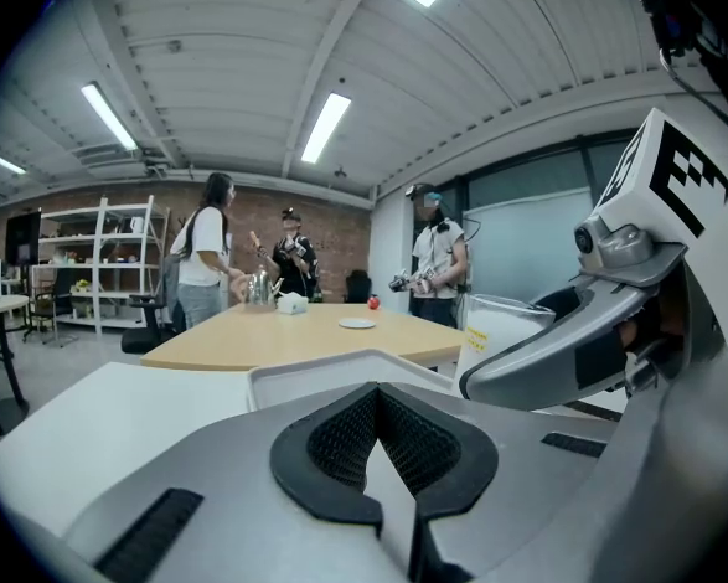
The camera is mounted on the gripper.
**Question:** Checking: how far is the spot at (526, 220) from my camera right now? I need it in m. Leave out the unit.
**Answer:** 1.58

**Question:** Checking: how far is the spot at (443, 140) from my camera right now? I need it in m. Leave out the unit.
**Answer:** 1.95

**Question:** Checking: how far is the spot at (314, 223) from my camera right now? I need it in m. Leave out the unit.
**Answer:** 3.42

**Question:** Checking: how far is the spot at (397, 344) from my camera right now? I need it in m. Leave out the unit.
**Answer:** 0.55

